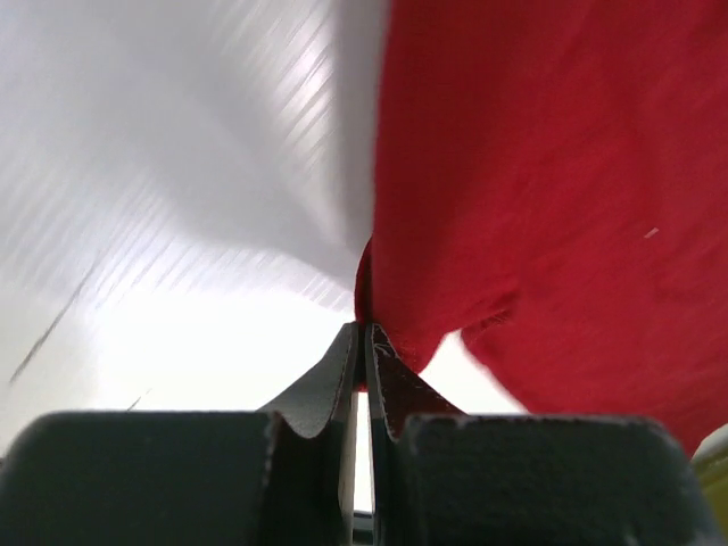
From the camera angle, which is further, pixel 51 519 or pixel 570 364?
pixel 570 364

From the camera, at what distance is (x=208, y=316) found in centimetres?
15.9

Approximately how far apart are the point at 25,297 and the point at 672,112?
225 mm

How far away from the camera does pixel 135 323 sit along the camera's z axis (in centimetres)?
15.2

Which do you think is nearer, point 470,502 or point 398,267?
point 470,502

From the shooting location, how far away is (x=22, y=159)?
11.2cm

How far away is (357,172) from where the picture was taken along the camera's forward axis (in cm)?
13.9

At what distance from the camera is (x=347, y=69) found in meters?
0.119

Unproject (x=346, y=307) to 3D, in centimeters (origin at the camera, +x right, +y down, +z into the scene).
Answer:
(-0.4, 1.1, 17.4)

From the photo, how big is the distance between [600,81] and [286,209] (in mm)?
110

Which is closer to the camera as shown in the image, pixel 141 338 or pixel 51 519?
pixel 51 519

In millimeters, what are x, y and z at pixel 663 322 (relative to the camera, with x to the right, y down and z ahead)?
(168, 24, 235)

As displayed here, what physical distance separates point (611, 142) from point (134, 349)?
0.616 ft

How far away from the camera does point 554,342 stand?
0.227 meters

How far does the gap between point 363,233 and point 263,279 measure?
0.038 meters

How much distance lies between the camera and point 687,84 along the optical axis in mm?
148

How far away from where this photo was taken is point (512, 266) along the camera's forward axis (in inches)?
7.22

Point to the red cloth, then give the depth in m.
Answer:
(546, 205), 0.168 m
